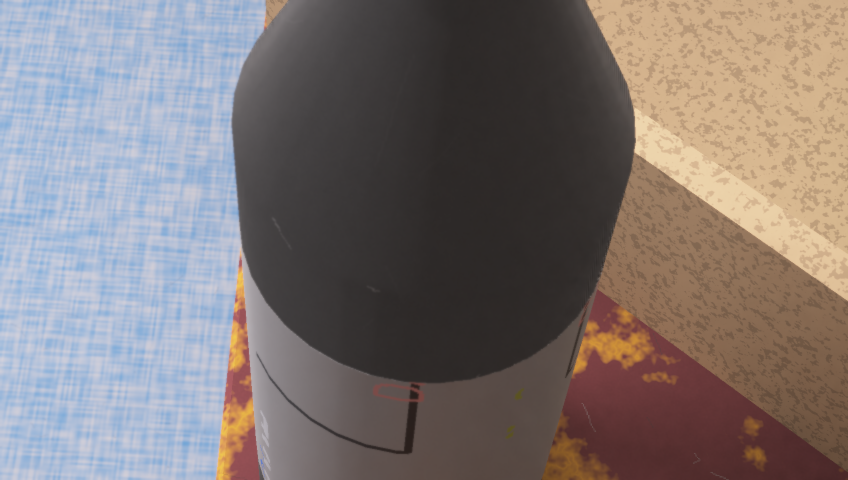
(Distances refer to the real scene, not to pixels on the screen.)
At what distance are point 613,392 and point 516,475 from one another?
0.108 metres

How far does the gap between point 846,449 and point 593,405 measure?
0.237ft

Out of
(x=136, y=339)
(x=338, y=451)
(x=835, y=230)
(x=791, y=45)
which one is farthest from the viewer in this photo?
(x=136, y=339)

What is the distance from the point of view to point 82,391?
4.583 ft

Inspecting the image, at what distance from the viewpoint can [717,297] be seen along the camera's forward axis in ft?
1.569

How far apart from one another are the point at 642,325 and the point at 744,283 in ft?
0.188

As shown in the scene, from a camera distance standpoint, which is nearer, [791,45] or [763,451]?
[763,451]

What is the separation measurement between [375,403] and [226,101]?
1220 millimetres

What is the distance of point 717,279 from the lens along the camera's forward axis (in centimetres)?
47.2

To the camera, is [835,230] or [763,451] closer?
[763,451]

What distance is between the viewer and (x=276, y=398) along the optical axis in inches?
14.91

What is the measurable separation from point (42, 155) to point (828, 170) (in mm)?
1069

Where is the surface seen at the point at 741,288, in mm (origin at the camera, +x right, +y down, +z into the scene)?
(86, 13, 467)

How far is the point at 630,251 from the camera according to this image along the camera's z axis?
0.493 m

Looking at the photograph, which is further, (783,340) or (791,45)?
(791,45)

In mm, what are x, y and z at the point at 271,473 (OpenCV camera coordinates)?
(-38, 57, 426)

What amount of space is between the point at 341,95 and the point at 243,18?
1325mm

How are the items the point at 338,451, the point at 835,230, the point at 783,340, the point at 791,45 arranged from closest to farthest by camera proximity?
1. the point at 338,451
2. the point at 783,340
3. the point at 835,230
4. the point at 791,45

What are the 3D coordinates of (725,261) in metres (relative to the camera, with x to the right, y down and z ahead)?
(0.081, 0.006, 0.463)

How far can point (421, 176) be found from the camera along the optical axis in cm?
29.1

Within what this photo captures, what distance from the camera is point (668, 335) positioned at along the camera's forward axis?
511mm

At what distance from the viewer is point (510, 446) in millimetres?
379

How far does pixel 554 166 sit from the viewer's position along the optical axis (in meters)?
0.298
